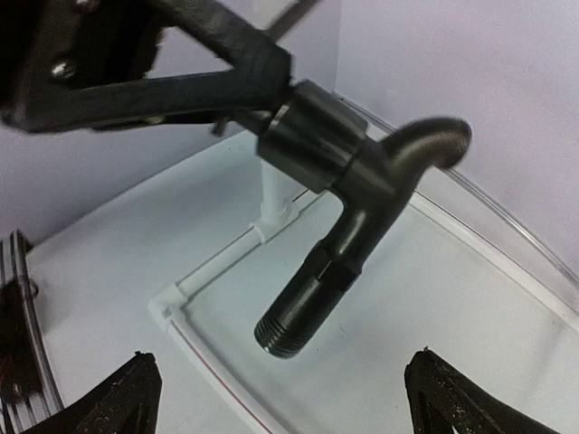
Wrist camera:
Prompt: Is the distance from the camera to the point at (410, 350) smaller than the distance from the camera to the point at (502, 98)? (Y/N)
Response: Y.

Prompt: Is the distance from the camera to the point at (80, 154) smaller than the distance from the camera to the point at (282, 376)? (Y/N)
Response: N.

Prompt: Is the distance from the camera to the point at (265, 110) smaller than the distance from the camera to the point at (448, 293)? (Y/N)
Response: Y.

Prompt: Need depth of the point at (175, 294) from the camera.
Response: 358 mm.

